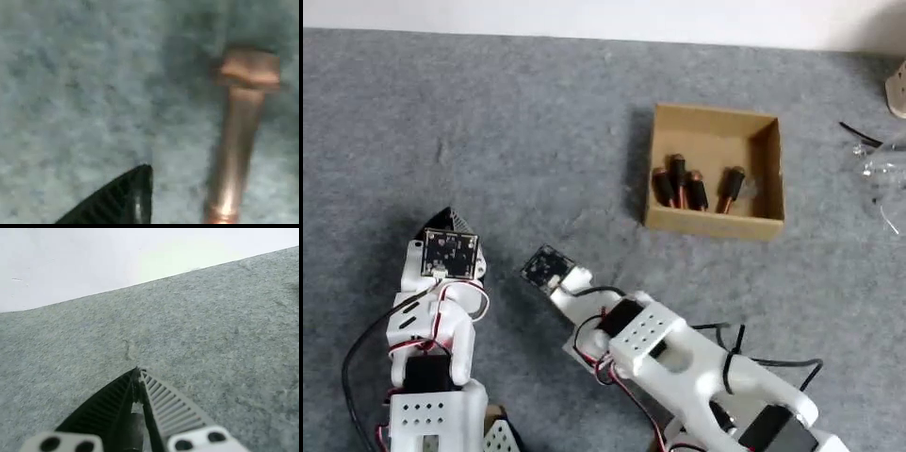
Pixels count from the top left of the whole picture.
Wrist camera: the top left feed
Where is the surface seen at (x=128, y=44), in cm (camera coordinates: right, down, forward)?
(-0.6, -1.9, 11.5)

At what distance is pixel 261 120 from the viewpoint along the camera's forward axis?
0.118 meters

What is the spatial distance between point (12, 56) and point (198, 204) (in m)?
0.069

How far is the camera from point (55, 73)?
4.69 inches

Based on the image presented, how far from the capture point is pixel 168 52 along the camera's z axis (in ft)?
0.378

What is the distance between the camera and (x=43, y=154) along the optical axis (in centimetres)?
12.5

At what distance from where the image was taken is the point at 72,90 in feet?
0.393

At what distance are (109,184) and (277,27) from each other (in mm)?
63

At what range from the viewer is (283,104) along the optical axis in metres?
0.116

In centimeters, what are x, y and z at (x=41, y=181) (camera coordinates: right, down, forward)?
(-3.2, 2.0, 12.7)

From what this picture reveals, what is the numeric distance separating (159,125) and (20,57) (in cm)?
4.3

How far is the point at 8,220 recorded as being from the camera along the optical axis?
5.14 inches

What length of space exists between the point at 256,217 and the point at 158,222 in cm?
3.0

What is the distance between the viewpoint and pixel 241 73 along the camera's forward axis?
10.7 centimetres

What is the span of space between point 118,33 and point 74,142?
34mm

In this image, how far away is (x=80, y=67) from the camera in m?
0.118

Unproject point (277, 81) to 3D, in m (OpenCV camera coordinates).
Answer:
(0.034, -0.008, 0.108)
